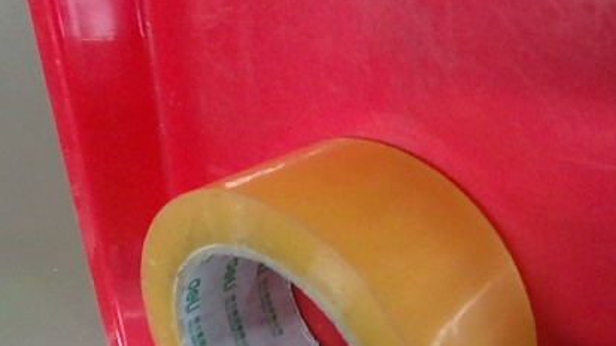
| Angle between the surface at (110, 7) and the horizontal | 72 deg |
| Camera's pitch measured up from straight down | 45 deg |
